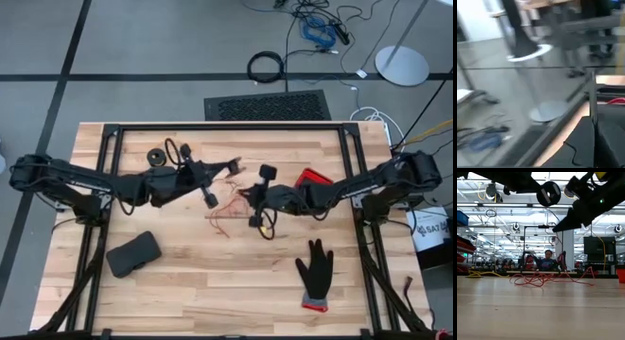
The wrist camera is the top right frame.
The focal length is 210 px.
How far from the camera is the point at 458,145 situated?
2104 millimetres

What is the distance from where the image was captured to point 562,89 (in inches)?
100.73

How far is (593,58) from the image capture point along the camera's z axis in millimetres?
3089

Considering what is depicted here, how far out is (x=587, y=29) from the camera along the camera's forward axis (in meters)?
2.366

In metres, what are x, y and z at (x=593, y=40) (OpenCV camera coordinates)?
(0.641, -0.529, 2.541)

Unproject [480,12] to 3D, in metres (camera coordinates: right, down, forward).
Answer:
(-1.383, -1.686, 5.276)

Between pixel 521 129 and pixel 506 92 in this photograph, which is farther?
pixel 506 92

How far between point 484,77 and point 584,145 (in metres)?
3.854

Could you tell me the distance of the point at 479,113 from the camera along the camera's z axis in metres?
2.594

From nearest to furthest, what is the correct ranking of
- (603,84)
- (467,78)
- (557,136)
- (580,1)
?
1. (557,136)
2. (603,84)
3. (580,1)
4. (467,78)

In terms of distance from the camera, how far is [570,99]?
89.90 inches

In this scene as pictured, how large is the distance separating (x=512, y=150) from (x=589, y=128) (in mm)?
824

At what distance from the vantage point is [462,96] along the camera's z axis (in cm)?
272.9

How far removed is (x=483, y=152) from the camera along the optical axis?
6.216ft

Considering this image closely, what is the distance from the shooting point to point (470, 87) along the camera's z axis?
9.702ft

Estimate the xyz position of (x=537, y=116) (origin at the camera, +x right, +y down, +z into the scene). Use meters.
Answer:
(-0.032, 0.323, 2.114)

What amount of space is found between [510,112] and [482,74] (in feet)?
5.798

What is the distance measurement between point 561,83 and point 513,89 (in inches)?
26.49

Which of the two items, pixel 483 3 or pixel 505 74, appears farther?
pixel 483 3

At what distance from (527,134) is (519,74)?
257.1cm

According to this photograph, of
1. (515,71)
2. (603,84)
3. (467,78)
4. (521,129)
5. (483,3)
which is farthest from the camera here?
(483,3)

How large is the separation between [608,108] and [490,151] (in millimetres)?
1899
